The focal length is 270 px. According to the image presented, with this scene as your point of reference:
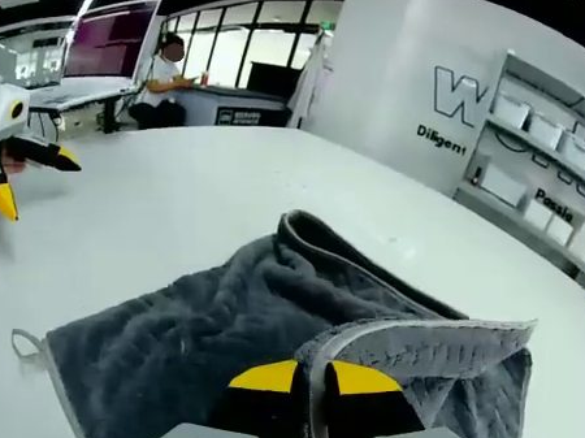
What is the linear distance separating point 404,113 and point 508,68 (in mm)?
1144

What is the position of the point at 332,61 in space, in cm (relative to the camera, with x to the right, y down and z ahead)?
(38.5, -163.2, 248.5)

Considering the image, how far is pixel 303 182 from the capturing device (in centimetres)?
57.8

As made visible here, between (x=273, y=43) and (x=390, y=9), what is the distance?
218.1cm

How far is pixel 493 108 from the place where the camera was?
1.539 meters

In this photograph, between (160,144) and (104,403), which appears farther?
(160,144)

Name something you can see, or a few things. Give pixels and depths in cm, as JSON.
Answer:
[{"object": "towel", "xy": [202, 342], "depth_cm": 17.8}]

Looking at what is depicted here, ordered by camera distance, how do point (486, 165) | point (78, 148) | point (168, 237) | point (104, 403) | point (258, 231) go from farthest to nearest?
point (486, 165), point (78, 148), point (258, 231), point (168, 237), point (104, 403)

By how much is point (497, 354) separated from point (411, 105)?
2626mm

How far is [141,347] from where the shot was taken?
15.6 centimetres

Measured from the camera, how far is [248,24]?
12.649ft

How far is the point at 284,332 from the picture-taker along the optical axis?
210mm

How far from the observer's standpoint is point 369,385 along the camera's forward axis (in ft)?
0.262

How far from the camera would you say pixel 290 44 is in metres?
3.506

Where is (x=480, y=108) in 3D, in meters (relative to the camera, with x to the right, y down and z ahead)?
(1.686, -1.047, 1.932)

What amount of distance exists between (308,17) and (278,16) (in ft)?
1.953

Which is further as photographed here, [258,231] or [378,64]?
[378,64]

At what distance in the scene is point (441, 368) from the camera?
0.540 ft
